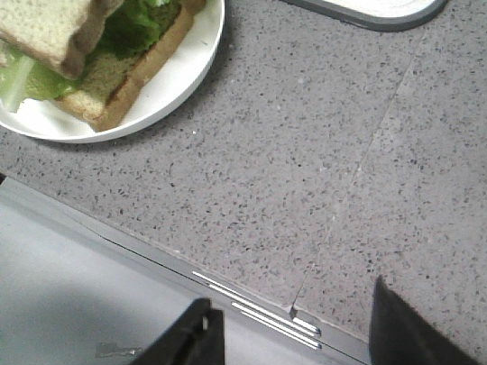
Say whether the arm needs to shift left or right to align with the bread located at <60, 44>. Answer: Left
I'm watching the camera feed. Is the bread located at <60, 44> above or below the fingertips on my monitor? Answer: Above
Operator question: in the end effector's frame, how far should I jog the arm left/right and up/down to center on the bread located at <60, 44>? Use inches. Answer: 4.8 in left and 2.7 in up
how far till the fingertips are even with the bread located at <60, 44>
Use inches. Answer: 6.0 in
